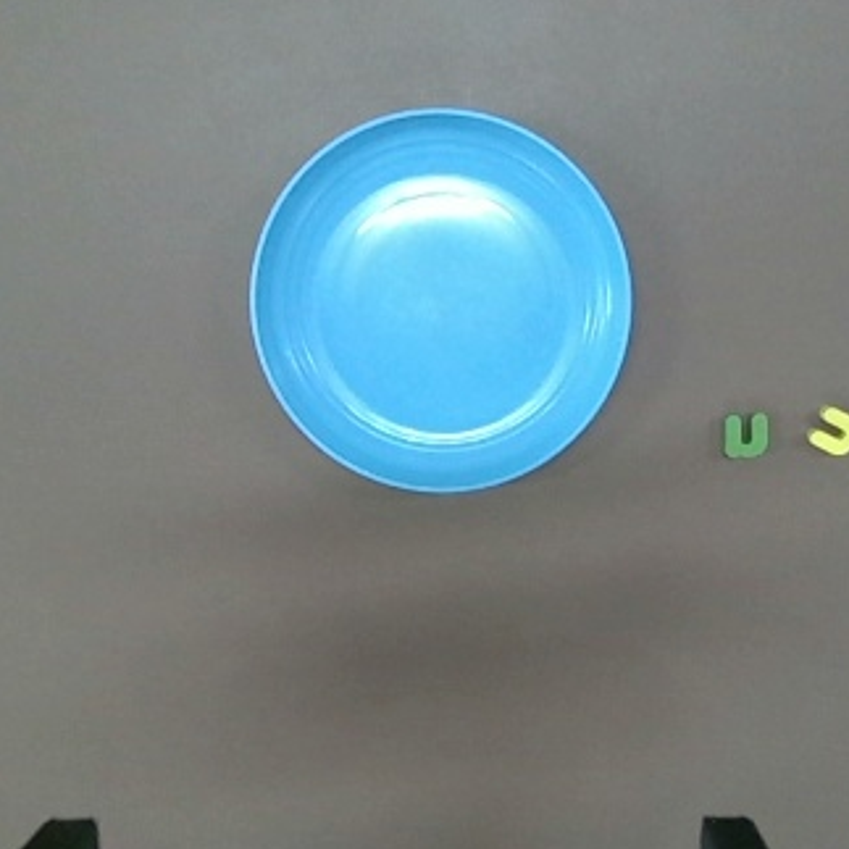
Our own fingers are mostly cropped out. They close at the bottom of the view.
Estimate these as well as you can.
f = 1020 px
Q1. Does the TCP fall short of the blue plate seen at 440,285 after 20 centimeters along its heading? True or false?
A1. true

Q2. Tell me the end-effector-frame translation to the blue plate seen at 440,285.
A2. left: 0.5 centimeters, up: 11.9 centimeters, forward: 39.2 centimeters

